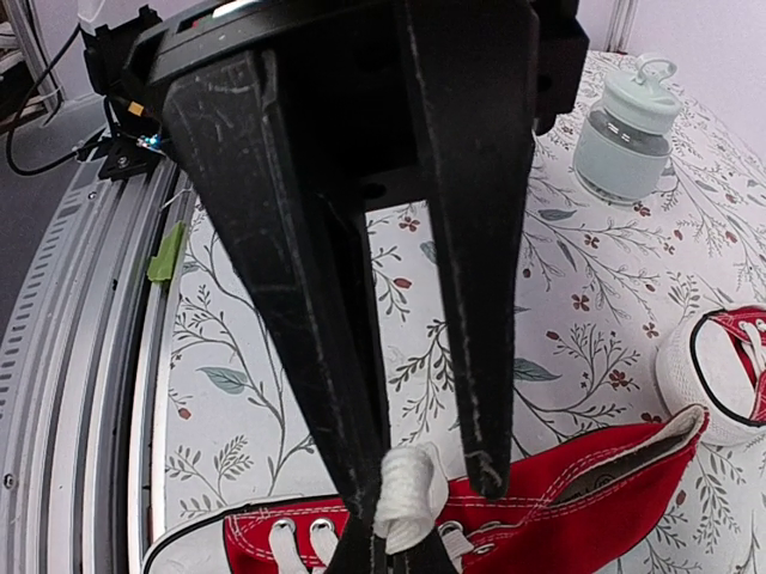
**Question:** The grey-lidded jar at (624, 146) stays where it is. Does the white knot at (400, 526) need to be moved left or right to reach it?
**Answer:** right

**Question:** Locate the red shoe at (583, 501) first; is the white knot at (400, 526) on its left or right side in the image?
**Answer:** left

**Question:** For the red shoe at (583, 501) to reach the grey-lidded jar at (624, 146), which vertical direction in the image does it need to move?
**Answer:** up

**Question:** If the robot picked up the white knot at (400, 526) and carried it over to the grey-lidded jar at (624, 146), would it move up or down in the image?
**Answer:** up

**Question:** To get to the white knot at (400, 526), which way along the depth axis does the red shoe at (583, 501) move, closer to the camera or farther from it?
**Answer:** closer

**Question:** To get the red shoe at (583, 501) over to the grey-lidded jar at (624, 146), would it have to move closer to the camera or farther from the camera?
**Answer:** farther

